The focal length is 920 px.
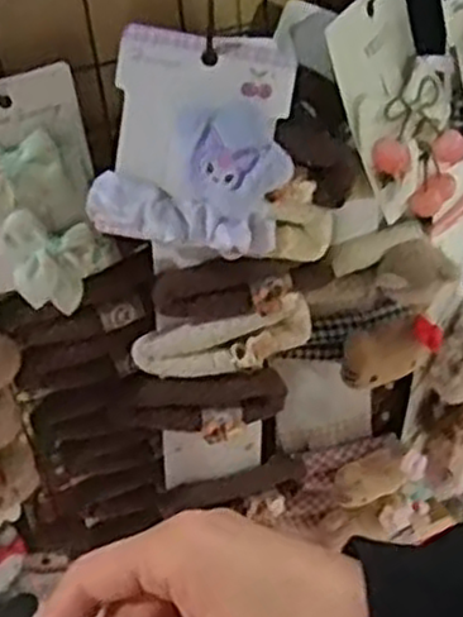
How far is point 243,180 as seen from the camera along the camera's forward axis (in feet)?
1.36

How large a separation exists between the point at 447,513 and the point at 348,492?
0.31m

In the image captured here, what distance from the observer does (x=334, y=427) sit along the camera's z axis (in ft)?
2.17

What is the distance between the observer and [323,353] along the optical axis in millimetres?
586

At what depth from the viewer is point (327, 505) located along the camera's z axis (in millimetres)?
692

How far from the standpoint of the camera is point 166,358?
51.2cm

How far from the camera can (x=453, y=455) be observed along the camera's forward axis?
0.71 meters

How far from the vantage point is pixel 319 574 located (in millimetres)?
297

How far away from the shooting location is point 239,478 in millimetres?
599

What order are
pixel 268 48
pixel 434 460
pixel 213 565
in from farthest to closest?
1. pixel 434 460
2. pixel 268 48
3. pixel 213 565

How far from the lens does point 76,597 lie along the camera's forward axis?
319 mm

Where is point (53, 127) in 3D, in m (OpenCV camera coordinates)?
(-0.082, -0.085, 0.437)

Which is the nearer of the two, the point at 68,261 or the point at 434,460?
the point at 68,261

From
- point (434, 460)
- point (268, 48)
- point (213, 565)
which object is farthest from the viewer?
point (434, 460)

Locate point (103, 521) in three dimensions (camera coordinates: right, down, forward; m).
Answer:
(-0.086, 0.145, 0.626)

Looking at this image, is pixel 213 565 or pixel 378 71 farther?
pixel 378 71

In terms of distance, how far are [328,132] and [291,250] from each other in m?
0.06

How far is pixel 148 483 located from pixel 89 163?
8.88 inches

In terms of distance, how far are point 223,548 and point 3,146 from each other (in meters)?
0.22

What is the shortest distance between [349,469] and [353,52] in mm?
321

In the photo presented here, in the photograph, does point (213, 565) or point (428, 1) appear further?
point (428, 1)

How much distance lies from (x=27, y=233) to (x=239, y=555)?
21.1cm

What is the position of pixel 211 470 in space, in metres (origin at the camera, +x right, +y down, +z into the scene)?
(-0.012, 0.105, 0.589)
